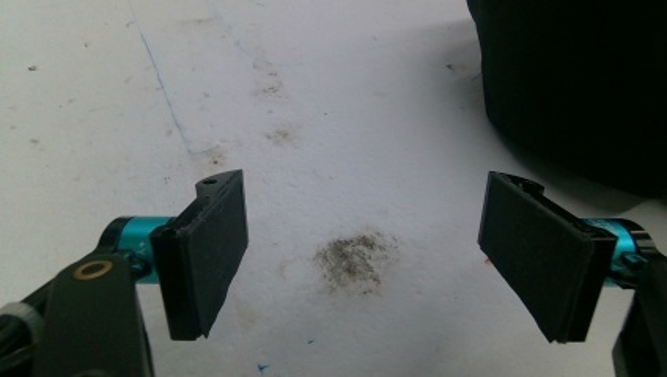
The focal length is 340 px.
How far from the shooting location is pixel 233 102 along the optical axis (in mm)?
188

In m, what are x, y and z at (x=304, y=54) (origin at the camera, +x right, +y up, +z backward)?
(-0.020, 0.090, -0.226)

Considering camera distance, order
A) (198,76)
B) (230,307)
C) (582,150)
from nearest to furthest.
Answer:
(230,307)
(582,150)
(198,76)

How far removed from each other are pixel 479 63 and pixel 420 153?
0.111 m

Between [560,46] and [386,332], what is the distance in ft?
0.437

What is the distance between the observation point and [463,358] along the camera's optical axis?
4.36 inches

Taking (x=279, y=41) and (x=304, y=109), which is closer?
(x=304, y=109)

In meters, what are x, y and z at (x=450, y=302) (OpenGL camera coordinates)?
(0.042, -0.041, -0.123)

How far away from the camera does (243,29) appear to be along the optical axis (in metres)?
0.244

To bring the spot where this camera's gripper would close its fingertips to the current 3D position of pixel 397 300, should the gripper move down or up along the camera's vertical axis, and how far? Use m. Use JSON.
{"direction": "down", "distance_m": 0.033}

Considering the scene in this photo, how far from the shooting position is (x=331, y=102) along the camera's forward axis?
0.194 metres

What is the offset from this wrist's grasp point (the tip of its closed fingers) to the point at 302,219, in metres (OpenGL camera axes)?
(-0.022, -0.005, -0.029)

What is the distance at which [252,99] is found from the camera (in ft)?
0.627

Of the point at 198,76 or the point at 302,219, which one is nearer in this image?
the point at 302,219

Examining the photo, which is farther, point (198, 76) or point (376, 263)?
point (198, 76)

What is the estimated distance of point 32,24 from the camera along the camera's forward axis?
0.755 feet

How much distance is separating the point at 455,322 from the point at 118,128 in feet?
0.581

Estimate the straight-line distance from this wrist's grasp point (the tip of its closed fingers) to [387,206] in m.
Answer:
0.038

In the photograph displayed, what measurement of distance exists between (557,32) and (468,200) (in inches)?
3.03

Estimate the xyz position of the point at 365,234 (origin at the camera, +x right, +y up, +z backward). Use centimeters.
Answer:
(1.3, -1.9, -13.9)

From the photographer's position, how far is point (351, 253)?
133 millimetres

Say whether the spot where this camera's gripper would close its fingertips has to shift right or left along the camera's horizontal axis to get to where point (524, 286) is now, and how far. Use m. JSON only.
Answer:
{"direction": "right", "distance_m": 0.037}

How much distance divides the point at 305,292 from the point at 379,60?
0.552 ft

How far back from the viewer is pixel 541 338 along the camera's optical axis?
11.7 cm

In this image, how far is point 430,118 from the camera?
0.627 ft

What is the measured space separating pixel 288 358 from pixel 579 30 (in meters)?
0.161

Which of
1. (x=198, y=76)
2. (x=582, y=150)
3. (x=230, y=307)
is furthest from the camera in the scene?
(x=198, y=76)
